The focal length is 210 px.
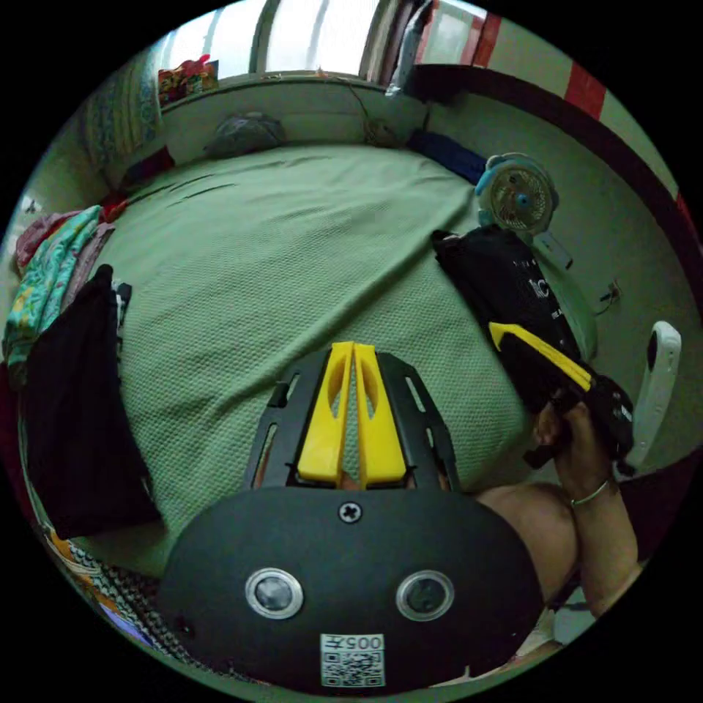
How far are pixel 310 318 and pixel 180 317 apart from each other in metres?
0.17

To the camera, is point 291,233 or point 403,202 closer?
point 291,233

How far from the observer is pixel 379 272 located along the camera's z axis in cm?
27.7

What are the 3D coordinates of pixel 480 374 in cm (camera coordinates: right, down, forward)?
(16.8, 2.2, 24.3)

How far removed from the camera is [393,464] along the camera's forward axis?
0.07 meters

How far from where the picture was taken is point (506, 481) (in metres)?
0.23

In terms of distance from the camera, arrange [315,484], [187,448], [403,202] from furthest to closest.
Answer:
[403,202]
[187,448]
[315,484]

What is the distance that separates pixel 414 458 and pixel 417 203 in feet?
1.82

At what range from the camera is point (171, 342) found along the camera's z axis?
19.1cm

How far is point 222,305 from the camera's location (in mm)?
224

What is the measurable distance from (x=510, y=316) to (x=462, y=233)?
25.5 cm

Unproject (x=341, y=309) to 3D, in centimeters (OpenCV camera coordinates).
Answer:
(-1.5, -5.8, 24.2)

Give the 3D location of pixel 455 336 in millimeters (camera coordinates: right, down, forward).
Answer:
(139, -29, 260)

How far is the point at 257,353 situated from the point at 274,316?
0.05m

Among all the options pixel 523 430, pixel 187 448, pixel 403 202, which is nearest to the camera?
pixel 187 448

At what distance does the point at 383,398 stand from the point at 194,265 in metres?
0.34

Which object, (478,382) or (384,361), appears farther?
(478,382)

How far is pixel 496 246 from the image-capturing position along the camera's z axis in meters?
0.28

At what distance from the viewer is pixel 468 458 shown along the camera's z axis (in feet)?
0.67

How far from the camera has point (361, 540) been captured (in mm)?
40

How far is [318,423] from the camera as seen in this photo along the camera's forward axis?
77 millimetres

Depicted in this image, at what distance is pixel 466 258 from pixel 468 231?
7.76 inches

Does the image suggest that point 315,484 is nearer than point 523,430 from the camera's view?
Yes
